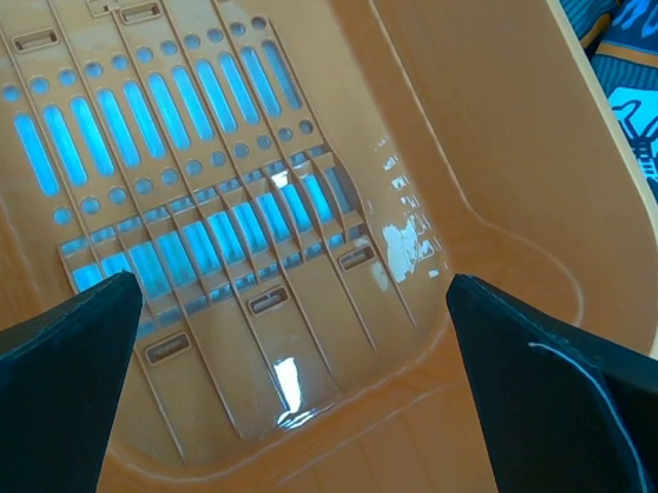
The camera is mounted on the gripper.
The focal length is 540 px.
Am I right that the point at (130, 42) is closer to the camera than the point at (585, 206), or not? Yes or no?
No
how far away is the point at (134, 402) from the camera in this shot
Tell me briefly.
Close to 29.0 cm.
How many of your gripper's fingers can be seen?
Two of my gripper's fingers can be seen.
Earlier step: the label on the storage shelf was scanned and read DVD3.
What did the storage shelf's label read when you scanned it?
The storage shelf's label read DVD3.
Depth reading at the point at (452, 199)? Tell me briefly.
The point at (452, 199) sits about 35.1 cm away.
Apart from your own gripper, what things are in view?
An orange-brown plastic basin or basket, and dark blue patterned fabric
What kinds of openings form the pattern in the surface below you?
Rows of long slots and round holes
